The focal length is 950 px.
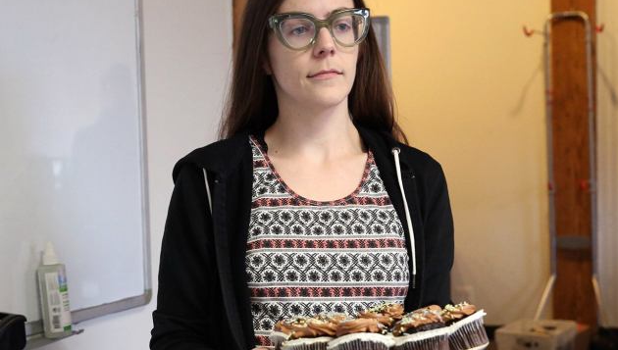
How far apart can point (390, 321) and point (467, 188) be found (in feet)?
19.0

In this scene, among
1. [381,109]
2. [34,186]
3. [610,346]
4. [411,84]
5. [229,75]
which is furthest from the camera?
[411,84]

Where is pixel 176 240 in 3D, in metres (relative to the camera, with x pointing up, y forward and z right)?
(-0.10, 1.45, -0.20)

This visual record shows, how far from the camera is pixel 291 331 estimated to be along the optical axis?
1.21m

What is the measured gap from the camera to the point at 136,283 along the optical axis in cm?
245

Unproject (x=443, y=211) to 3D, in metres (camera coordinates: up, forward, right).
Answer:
(-0.06, 1.55, 0.22)

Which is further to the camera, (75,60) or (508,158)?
(508,158)

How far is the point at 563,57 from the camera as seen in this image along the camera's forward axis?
6.48 m

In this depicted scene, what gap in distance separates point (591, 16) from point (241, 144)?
5436 mm

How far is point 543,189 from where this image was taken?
22.1 ft

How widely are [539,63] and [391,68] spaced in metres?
1.05

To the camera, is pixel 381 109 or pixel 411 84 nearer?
pixel 381 109

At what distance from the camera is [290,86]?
1.49 m

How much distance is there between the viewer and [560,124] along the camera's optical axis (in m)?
6.53

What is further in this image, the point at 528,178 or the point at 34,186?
the point at 528,178

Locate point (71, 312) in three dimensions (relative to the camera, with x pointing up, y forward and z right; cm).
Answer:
(-31, 214, -53)

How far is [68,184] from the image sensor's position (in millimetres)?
2148

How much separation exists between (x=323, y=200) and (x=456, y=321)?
0.30 m

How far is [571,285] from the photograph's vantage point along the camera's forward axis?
6530 millimetres

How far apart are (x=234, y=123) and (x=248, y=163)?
0.47 ft

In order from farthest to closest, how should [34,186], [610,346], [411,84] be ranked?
[411,84] > [610,346] > [34,186]

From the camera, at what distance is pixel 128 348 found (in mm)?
2414

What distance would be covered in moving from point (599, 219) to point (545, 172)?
504mm
